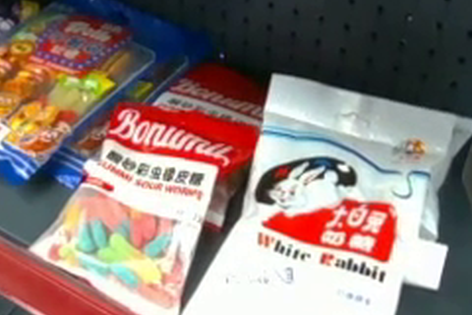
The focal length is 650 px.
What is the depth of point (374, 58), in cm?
56.8
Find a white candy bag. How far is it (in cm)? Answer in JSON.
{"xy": [323, 251], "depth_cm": 44.0}
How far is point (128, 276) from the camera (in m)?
0.46
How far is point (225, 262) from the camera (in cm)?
45.4
